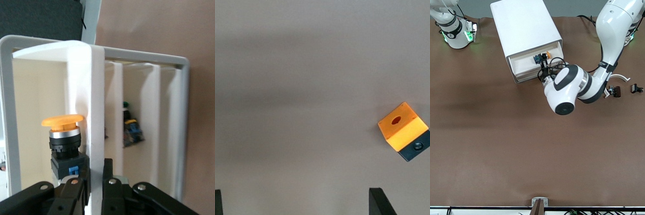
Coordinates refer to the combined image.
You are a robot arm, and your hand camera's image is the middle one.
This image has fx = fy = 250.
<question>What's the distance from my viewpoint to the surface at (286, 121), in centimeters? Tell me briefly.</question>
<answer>The range from the camera to the surface at (286, 121) is 51.8 cm.</answer>
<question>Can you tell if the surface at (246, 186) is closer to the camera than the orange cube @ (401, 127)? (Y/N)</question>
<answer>N</answer>
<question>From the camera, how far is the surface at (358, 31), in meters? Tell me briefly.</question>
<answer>Measured from the camera, the surface at (358, 31) is 0.451 m away.</answer>
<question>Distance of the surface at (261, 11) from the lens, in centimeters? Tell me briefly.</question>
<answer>Seen from the camera, the surface at (261, 11) lies at a depth of 43.6 cm.</answer>
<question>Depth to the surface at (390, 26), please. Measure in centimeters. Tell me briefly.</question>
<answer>The distance from the camera to the surface at (390, 26) is 44.9 cm.</answer>
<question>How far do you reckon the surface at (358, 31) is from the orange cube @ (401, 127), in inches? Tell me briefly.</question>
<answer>The real-world distance between the surface at (358, 31) and the orange cube @ (401, 127) is approximately 7.4 in.</answer>
